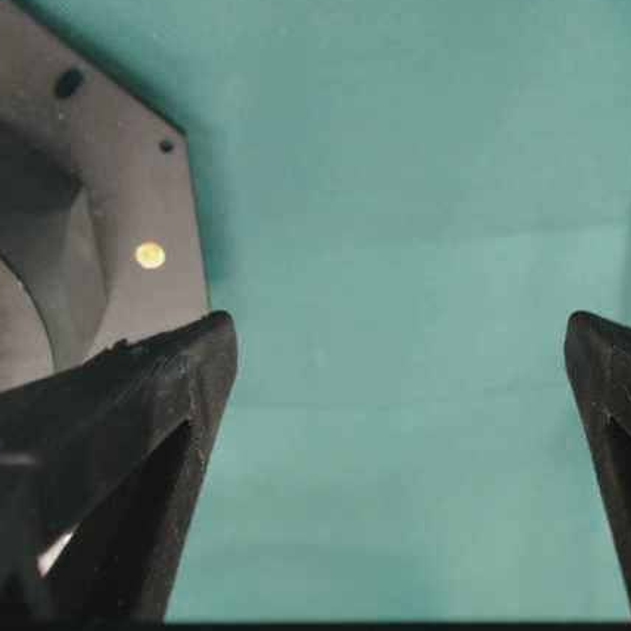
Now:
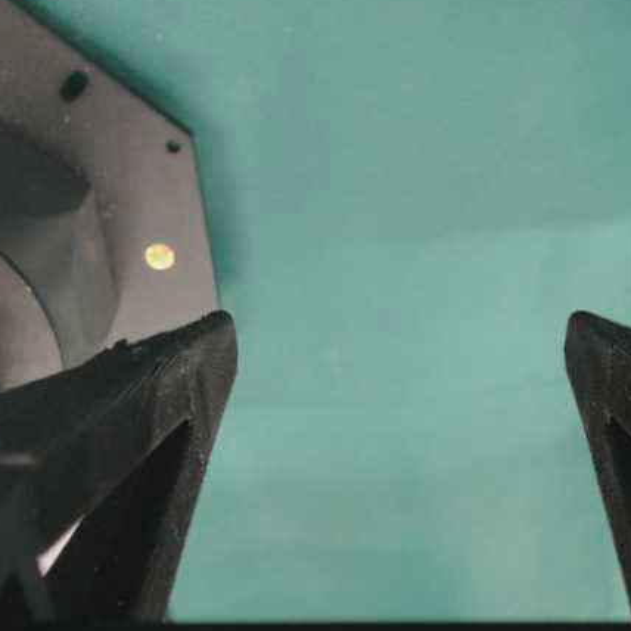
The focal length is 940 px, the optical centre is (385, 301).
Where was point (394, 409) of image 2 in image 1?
[380, 410]
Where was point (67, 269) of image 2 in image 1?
[57, 265]
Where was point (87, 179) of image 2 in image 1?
[79, 177]
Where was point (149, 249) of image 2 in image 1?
[140, 248]
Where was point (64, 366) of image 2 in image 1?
[55, 363]
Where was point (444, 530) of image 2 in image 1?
[428, 531]
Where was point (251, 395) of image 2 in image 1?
[238, 395]
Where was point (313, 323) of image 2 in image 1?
[301, 324]
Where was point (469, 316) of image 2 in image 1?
[457, 319]
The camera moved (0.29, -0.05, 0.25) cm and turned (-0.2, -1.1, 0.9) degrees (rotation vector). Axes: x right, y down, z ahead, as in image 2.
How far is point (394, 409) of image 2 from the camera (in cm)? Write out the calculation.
In image 1: (380, 410)
Lens distortion: small
With the camera's turn undone = (380, 410) rotated by (0.2, 1.1, -0.9) degrees = (400, 407)
Parallax in x = 400 - 394 = 6 px, too small to triangulate
Depth ≈ 43.0 cm
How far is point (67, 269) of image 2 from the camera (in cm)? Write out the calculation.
In image 1: (57, 265)
Lens distortion: small
With the camera's turn undone = (57, 265) rotated by (0.2, 1.1, -0.9) degrees = (77, 267)
Parallax in x = 77 - 67 = 10 px
Pixels from centre = 77 - 385 = -308 px
Depth = (focal length · move right - pixels from centre · move ahead) / parallax = (940 · 0.29 - (-308) · 0.25) / 10 = (272.6 - (-77)) / 10 = 349.6 / 10 = 35.0 cm
